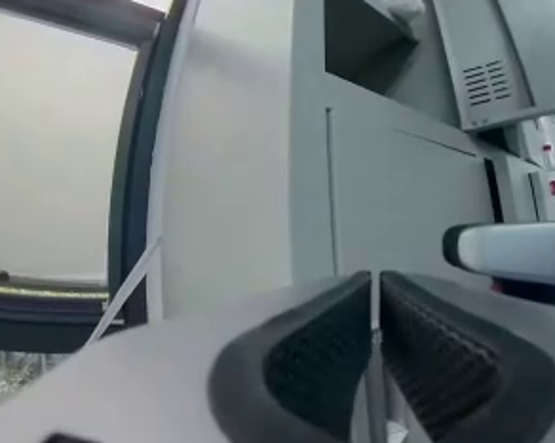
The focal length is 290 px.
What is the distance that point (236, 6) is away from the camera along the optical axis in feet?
0.945

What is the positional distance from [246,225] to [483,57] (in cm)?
38.9

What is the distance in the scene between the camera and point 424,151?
0.796ft

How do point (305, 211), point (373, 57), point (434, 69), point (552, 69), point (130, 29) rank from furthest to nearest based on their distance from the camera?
point (130, 29) > point (373, 57) > point (434, 69) > point (552, 69) > point (305, 211)

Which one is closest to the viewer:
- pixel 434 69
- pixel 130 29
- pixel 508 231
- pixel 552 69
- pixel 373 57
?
pixel 508 231

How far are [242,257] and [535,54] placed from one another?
425mm

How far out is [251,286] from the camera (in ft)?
0.675

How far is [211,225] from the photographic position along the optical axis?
28.2 cm

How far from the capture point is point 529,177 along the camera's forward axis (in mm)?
473

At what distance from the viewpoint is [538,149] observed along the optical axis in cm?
59.6

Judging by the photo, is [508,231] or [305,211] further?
[305,211]

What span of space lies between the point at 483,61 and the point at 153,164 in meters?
0.785

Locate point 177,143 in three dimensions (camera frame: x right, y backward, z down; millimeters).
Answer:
(-164, -464, -117)

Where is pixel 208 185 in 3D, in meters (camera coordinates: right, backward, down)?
(-0.070, -0.298, -0.034)

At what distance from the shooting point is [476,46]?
0.293 metres

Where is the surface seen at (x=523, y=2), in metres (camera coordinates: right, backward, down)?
(0.341, -0.223, -0.299)

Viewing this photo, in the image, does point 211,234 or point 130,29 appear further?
point 130,29

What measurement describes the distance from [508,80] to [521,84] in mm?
20

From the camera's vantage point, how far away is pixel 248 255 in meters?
0.211

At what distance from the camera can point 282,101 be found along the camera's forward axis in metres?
0.174

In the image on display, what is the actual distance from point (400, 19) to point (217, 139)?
0.344 metres

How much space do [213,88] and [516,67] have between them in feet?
1.322
